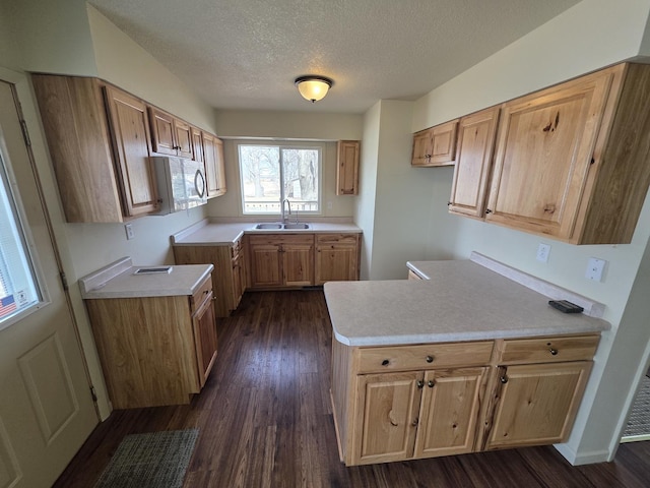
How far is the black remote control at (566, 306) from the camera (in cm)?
147.3
